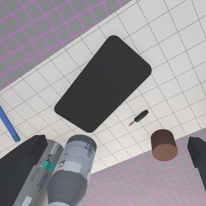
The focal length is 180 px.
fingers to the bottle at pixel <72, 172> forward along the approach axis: 5.3 cm.
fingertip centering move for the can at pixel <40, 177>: Left by 11.0 cm; down by 11.6 cm.
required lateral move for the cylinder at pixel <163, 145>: Right.
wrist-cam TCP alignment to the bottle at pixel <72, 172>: Left by 6.4 cm; down by 10.2 cm.
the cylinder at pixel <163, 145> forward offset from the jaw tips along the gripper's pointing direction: 9.1 cm.
